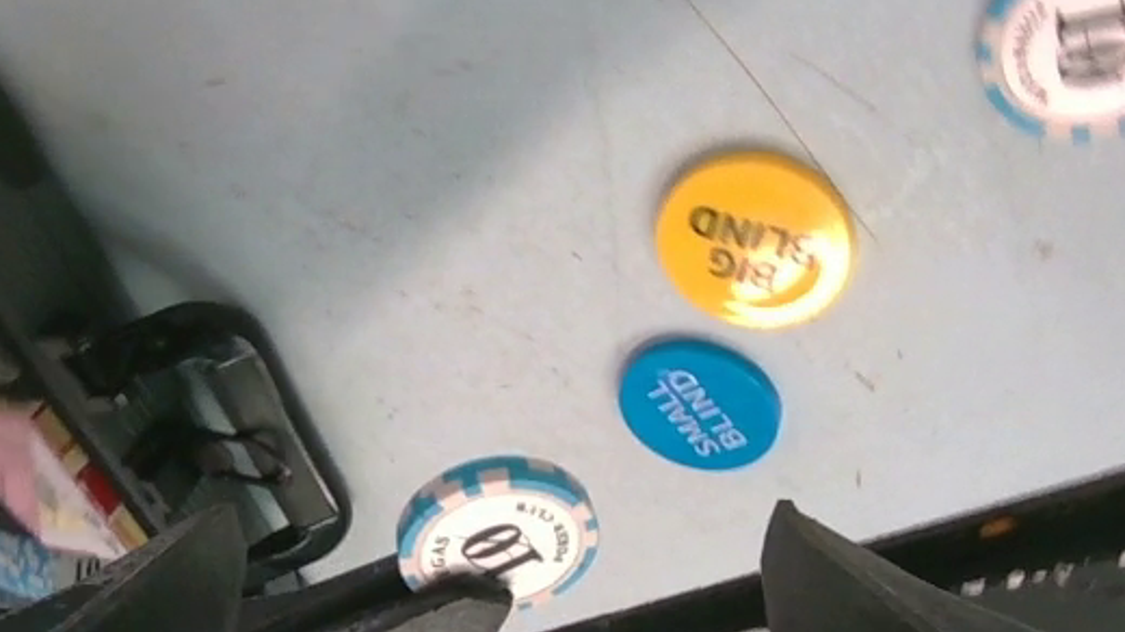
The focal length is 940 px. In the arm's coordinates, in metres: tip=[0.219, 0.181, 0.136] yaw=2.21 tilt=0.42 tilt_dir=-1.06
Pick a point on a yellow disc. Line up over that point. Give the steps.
Yellow disc: at (753, 221)
Going straight down, the gripper lands at: (714, 145)
Gap right in the picture ~ 0.014 m
Gap up in the picture ~ -0.014 m
Picture right, in the arm's axes = (cos(yaw), sin(yaw)) = (cos(2.21), sin(2.21)) = (-0.597, 0.803)
Picture up, in the arm's axes = (-sin(yaw), cos(yaw)) = (-0.803, -0.597)
Move = gap right * picture right + gap up * picture up = 0.014 * (-0.597, 0.803) + (-0.014) * (-0.803, -0.597) = (0.003, 0.020) m
New position = tip + move = (0.219, 0.181) + (0.003, 0.020) = (0.222, 0.201) m
Length of the move = sqrt(0.003**2 + 0.020**2) = 0.02022 m
Lined up before moving (within 0.02 m)? 0.02022 >= 0.02, so no
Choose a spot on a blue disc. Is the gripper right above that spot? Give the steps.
Blue disc: at (695, 397)
Going straight down, the gripper lands at: (714, 145)
Gap right in the picture ~ 0.009 m (measured in the arm's xy plane; from this camera angle, the point appears left of the landing spot)
Gap up in the picture ~ -0.080 m
Picture right, in the arm's axes = (cos(yaw), sin(yaw)) = (cos(2.21), sin(2.21)) = (-0.597, 0.803)
Picture up, in the arm's axes = (-sin(yaw), cos(yaw)) = (-0.803, -0.597)
Move = gap right * picture right + gap up * picture up = 0.009 * (-0.597, 0.803) + (-0.080) * (-0.803, -0.597) = (0.059, 0.055) m
New position = tip + move = (0.219, 0.181) + (0.059, 0.055) = (0.278, 0.236) m
Length of the move = sqrt(0.059**2 + 0.055**2) = 0.081 m
Lined up (within 0.02 m)? 0.081 >= 0.02, so no
